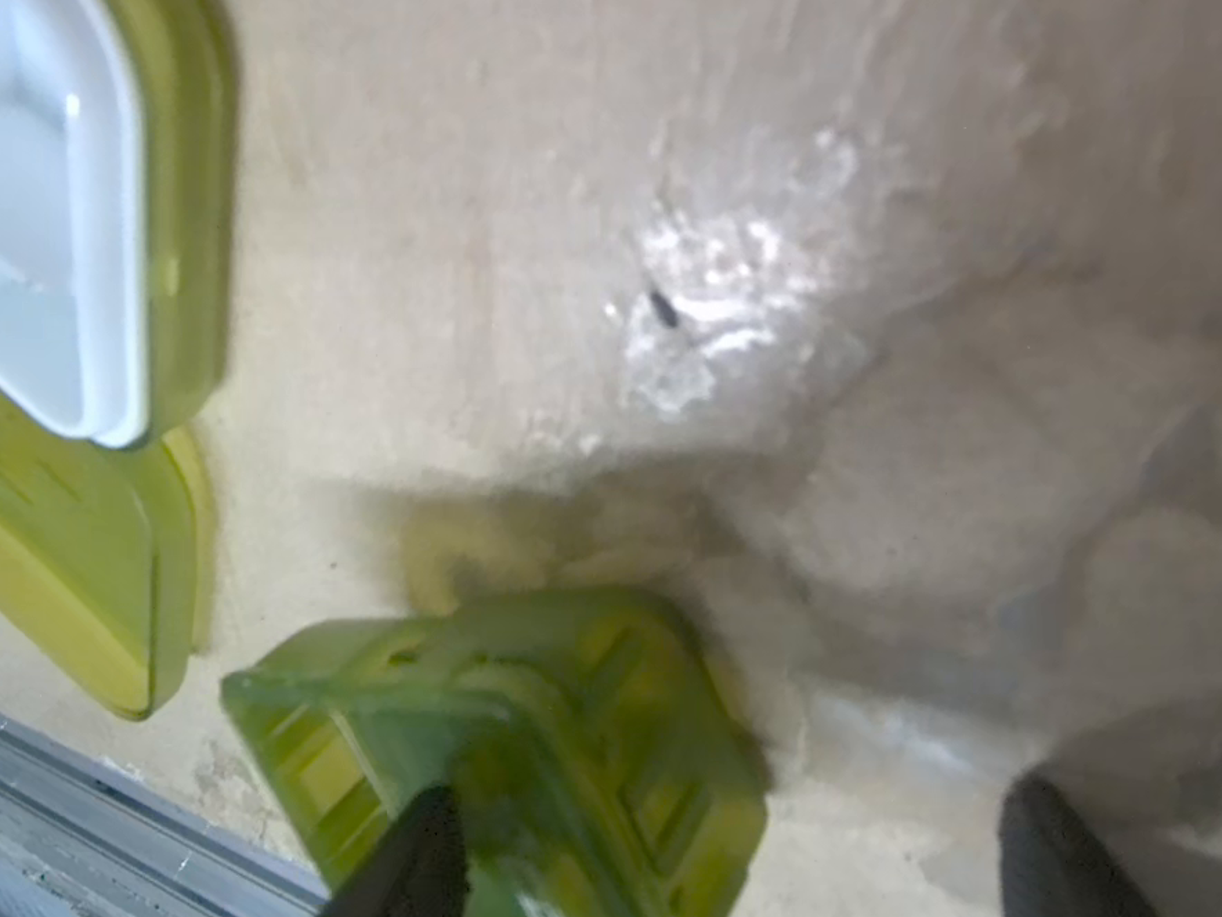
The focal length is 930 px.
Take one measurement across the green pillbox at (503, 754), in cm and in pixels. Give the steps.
Physical size ≈ 6.3 cm
Opposite edges: (264, 661), (752, 851)
Size in pixels = √((752 − 264)² + (851 − 661)²) = 524 px
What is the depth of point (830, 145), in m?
0.08
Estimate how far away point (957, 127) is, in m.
0.07
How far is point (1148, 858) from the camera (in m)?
0.09
